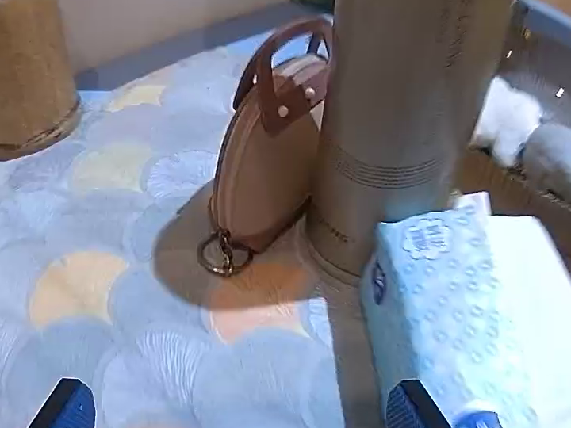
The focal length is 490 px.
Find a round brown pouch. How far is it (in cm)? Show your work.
Location: (266, 149)
Opposite edges: (245, 267), (295, 21)
Apparent size = √((295 − 245)² + (267 − 21)²) = 251 px
Real size ≈ 12.7 cm
Distance from the camera = focal length × real size / apparent size = 490 × 12.7 / 251 = 24.8 cm
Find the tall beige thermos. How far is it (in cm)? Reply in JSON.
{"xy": [416, 70], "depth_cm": 15.5}
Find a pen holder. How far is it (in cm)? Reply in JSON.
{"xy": [12, 70], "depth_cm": 27.3}
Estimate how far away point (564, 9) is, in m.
1.323
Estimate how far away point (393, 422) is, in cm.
10.9
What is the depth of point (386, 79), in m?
0.165
